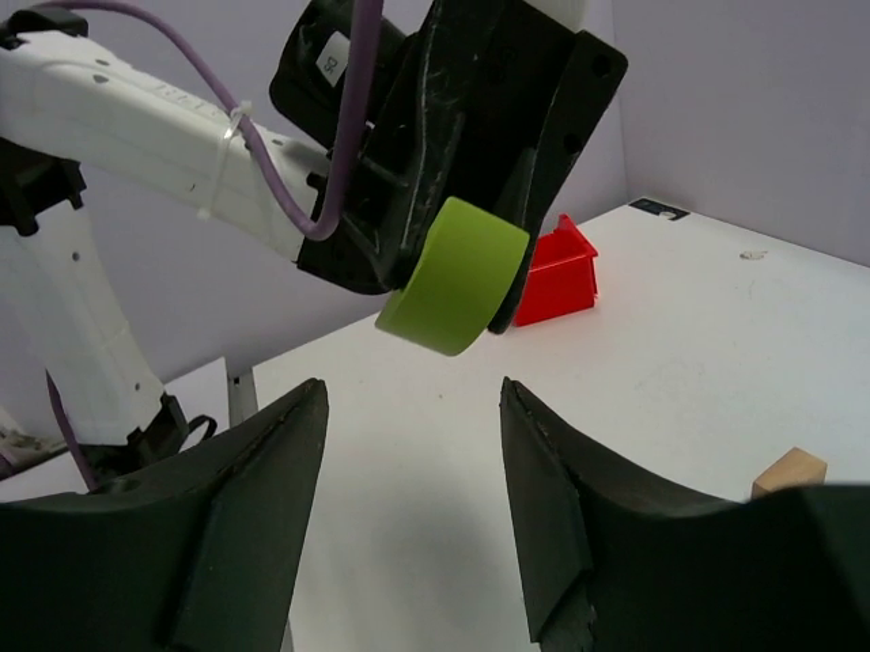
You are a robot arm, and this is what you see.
Query: How far is the green block located at (456, 272) from me, looking through this camera? No need to be exact.
Result: Around 5 inches.
Query: How wide is the green block located at (456, 272) where the fingers would close on it? No need to be exact.
Result: roughly 1 inch
Query: In this picture, how far from the camera is the tan block located at (790, 472)? No need to be exact.
Result: 15 inches.
